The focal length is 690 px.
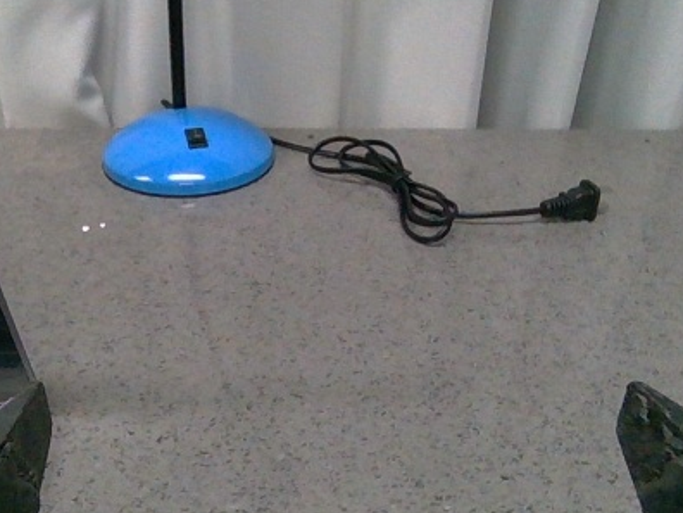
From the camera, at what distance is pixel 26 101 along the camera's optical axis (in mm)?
597

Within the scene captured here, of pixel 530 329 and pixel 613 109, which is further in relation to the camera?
pixel 613 109

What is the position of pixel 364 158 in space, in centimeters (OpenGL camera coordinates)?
(1.8, 8.0, -56.5)

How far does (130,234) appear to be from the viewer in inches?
18.41

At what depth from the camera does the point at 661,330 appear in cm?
41.1

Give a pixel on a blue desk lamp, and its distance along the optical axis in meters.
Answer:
(187, 152), 0.523 meters

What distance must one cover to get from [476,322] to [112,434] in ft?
0.69

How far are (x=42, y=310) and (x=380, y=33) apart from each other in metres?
0.40

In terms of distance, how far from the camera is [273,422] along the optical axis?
32.4cm

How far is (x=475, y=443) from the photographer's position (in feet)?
1.06

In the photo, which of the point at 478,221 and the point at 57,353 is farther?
the point at 478,221

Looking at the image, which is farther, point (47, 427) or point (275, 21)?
point (275, 21)

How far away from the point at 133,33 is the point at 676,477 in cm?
58.8

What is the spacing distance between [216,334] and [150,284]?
6.7cm

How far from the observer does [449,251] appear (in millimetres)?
471

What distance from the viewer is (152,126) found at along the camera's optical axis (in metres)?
0.55

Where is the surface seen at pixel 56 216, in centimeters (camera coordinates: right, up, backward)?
(-20.9, 2.9, -48.3)

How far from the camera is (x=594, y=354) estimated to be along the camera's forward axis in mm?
388

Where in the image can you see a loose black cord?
(437, 201)
